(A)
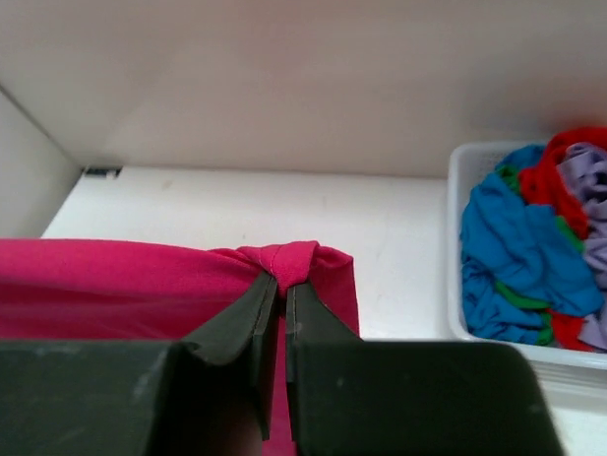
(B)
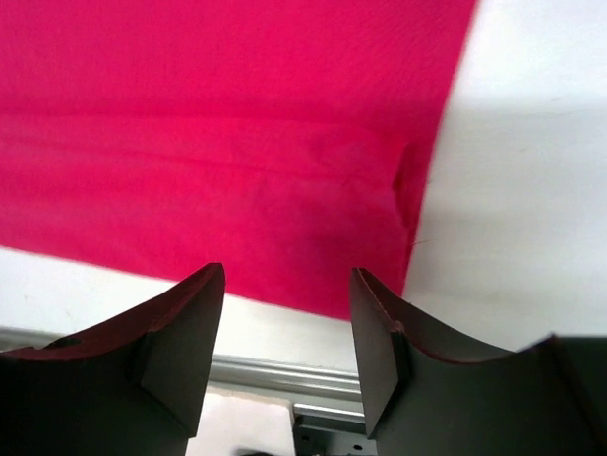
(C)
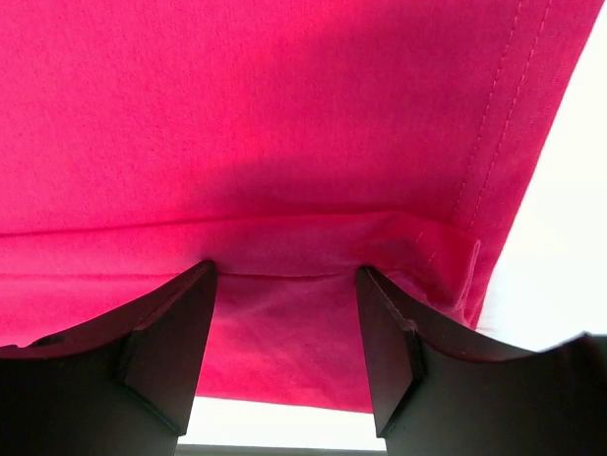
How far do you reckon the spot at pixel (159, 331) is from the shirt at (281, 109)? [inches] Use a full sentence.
From the spot at pixel (159, 331) to the shirt at (281, 109) it is 2.8in.
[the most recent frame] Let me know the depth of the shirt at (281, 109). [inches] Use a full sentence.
The scene depth at the shirt at (281, 109) is 4.7in.
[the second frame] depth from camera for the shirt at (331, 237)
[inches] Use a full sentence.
From where the picture was taken, the shirt at (331, 237) is about 8.3in away.
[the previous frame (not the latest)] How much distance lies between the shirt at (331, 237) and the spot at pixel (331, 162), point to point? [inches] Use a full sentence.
distance from the shirt at (331, 237) to the spot at pixel (331, 162) is roughly 1.7in
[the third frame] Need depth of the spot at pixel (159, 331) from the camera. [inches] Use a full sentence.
Relative to the camera, the spot at pixel (159, 331) sits at a depth of 3.7in.
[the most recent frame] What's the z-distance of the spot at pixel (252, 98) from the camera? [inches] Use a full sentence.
The scene depth at the spot at pixel (252, 98) is 4.6in.
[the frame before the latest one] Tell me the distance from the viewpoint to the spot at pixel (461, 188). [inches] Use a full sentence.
The distance between the camera and the spot at pixel (461, 188) comes out to 7.2in.
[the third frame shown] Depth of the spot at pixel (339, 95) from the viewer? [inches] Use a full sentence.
The distance between the lens and the spot at pixel (339, 95) is 4.5in.
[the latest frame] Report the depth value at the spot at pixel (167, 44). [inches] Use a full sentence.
The spot at pixel (167, 44) has a depth from the camera of 4.3in.
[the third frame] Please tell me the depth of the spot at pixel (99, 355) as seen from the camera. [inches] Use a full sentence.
From the look of it, the spot at pixel (99, 355) is 2.6in from the camera.
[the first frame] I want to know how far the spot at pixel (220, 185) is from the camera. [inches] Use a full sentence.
The camera sees the spot at pixel (220, 185) at a depth of 32.7in.
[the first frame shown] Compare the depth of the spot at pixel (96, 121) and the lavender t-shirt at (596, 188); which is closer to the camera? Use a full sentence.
Between the spot at pixel (96, 121) and the lavender t-shirt at (596, 188), the one that comes first in depth is the lavender t-shirt at (596, 188).
